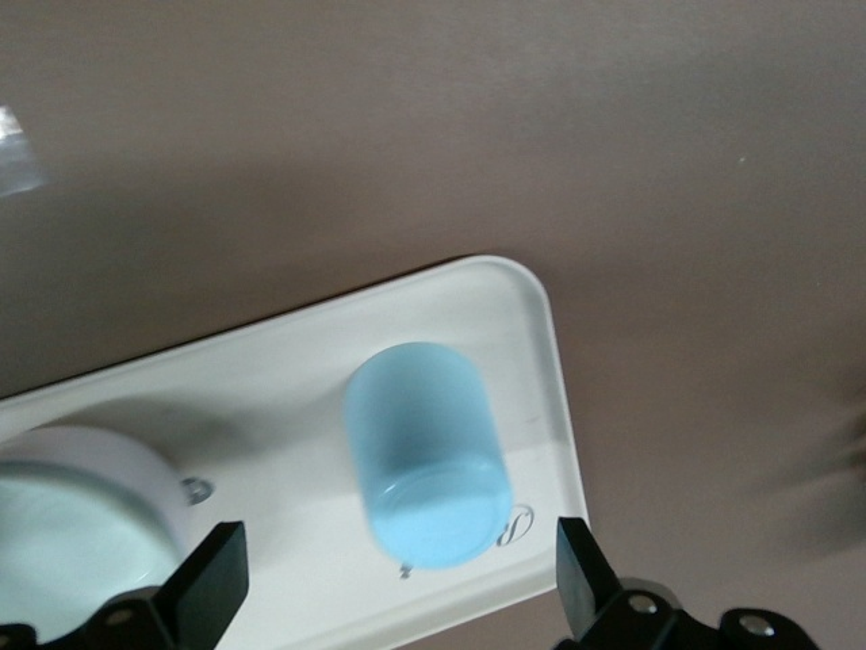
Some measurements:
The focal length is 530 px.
- How long is the light blue cup in cm?
- 10.4 cm.
- open gripper how much for the light blue cup in cm?
- 5.8 cm.
- Which is nearer to the camera, would you say: the white tray or the light blue cup?
- The light blue cup.
- If you measured straight from the white tray at pixel (238,405) to the light blue cup at pixel (420,419) with a ruler, what would you get in cm?
- 10.3 cm.
